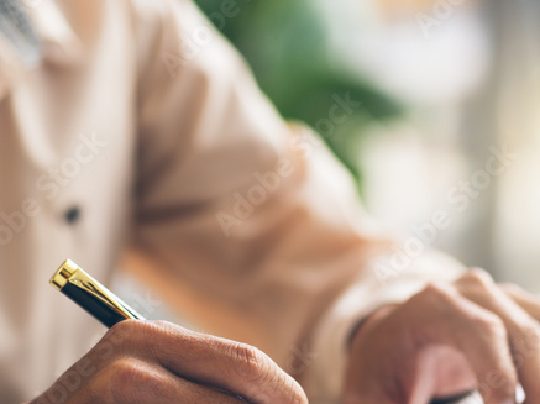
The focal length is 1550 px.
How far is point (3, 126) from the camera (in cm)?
81.7
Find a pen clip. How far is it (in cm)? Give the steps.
Position in the image: (92, 294)
Edges: (57, 269), (142, 318)
Apparent span = sqrt((142 - 57)^2 + (318 - 269)^2) = 98 px
Actual span: about 3.6 cm
Depth = focal length * actual span / apparent span = 1550 * 3.6 / 98 = 56.9 cm
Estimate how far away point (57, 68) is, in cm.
85.6
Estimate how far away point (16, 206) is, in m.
0.826
